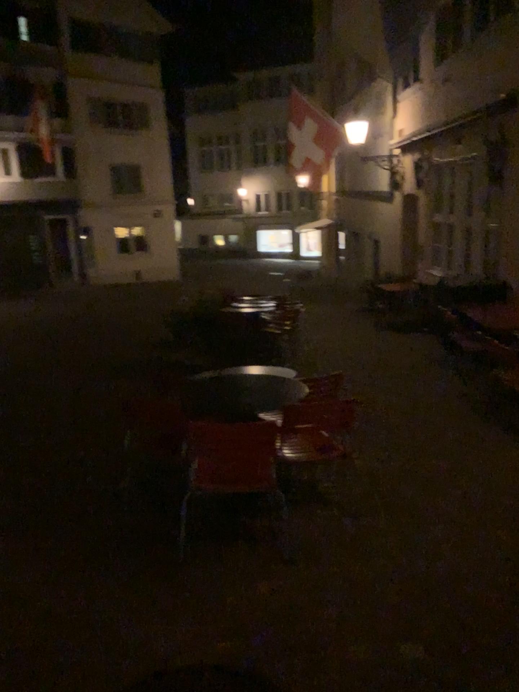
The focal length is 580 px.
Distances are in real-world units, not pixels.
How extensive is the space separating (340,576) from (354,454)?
1.59 metres

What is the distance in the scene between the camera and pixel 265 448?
2984 millimetres

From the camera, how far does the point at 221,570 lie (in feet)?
9.14

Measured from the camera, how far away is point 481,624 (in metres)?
2.36

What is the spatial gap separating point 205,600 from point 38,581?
814 mm

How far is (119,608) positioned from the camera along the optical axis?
249cm

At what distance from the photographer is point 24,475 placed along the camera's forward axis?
12.9 ft

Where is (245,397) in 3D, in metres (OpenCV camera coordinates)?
(-0.07, 0.32, 3.15)

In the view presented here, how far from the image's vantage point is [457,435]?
4.53m

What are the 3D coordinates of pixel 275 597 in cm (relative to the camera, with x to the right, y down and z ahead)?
(8, 114, 256)

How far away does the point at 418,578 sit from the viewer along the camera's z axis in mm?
2688

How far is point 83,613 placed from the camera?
2.46 meters

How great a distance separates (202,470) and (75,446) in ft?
6.08

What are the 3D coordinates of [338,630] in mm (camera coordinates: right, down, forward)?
(322, 1178, 2342)

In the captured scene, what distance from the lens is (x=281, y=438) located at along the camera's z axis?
10.4 ft

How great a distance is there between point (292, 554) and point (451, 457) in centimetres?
171
